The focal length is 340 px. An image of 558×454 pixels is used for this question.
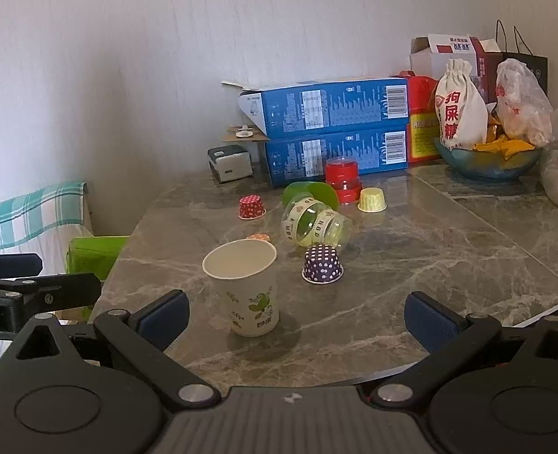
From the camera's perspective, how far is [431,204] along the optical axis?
0.54 meters

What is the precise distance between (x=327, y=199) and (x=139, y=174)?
2.195 feet

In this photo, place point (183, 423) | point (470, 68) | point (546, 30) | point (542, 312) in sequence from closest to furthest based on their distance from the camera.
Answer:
point (183, 423)
point (542, 312)
point (470, 68)
point (546, 30)

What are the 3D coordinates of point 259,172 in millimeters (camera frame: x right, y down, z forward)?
(-49, -138, 861)

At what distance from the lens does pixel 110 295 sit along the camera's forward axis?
0.44m

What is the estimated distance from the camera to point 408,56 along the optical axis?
88.2 cm

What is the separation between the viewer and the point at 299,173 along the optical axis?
2.389 ft

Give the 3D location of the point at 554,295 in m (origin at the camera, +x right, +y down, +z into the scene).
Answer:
(0.305, 0.081, 0.281)

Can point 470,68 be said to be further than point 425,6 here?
No

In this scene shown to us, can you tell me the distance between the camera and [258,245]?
13.58 inches

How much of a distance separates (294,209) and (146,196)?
0.69 metres

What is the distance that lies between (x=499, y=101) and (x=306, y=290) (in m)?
0.54

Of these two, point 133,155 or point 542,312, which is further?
point 133,155

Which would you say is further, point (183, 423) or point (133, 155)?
point (133, 155)

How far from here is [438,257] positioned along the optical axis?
40.2cm

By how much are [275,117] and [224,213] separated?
220mm

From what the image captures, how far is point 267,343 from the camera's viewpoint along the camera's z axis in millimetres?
324

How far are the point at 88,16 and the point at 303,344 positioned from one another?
103.1cm

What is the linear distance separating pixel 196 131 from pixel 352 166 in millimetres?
527

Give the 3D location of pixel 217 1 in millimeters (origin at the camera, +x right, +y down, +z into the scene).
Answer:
(-181, -619, 779)

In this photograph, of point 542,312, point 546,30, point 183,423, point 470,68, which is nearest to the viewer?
point 183,423

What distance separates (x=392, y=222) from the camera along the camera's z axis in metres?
0.51

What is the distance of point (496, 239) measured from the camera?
0.41 m
